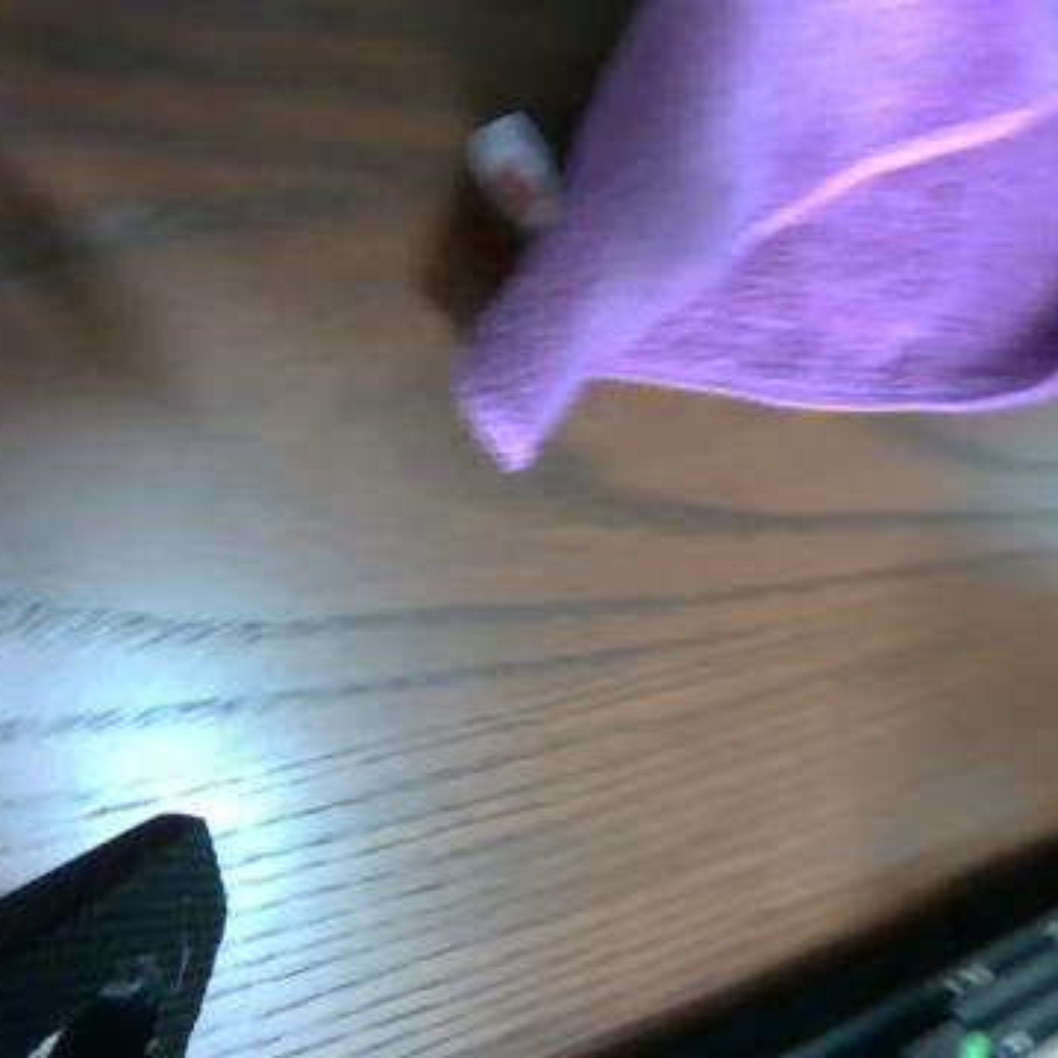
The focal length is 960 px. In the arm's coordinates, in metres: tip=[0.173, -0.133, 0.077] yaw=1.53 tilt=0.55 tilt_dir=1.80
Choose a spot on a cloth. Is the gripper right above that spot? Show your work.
Cloth: pixel (921, 201)
Where the gripper would land: (381, 580)
Offset right in the image ≈ 0.116 m
Offset up in the image ≈ 0.066 m
Image right, in the arm's axes = (cos(yaw), sin(yaw)) = (cos(1.53), sin(1.53)) = (0.041, 0.999)
Image up, in the arm's axes = (-sin(yaw), cos(yaw)) = (-0.999, 0.041)
Move = offset right × image right + offset up × image up = 0.116 × (0.041, 0.999) + 0.066 × (-0.999, 0.041) = (-0.061, 0.119) m
New position = tip + move = (0.173, -0.133) + (-0.061, 0.119) = (0.112, -0.014) m
Distance to move = √((-0.061)² + 0.119²) = 0.134 m
Lined up (within 0.02 m)? 0.134 ≥ 0.02, so no
